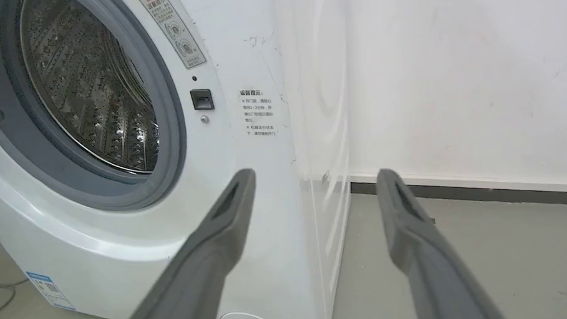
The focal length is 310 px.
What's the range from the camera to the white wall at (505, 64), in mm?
637 millimeters

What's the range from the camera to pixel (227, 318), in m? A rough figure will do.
0.50 meters

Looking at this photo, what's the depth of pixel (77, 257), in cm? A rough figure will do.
54 centimeters

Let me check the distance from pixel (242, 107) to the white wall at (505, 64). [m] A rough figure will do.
0.65 meters

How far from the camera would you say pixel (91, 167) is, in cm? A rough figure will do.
54 centimeters

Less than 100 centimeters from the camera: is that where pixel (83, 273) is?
yes

